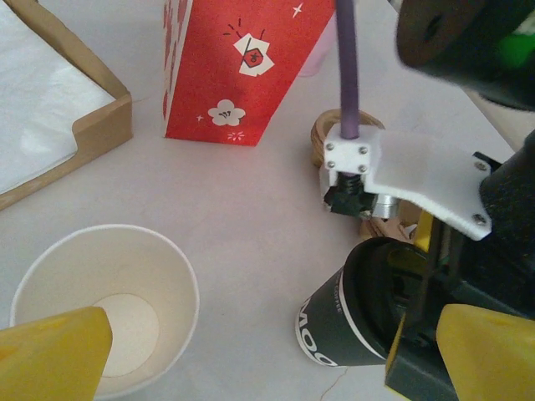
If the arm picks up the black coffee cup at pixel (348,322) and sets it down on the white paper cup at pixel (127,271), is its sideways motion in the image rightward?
no
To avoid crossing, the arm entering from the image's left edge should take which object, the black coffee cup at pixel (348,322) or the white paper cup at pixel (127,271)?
the white paper cup
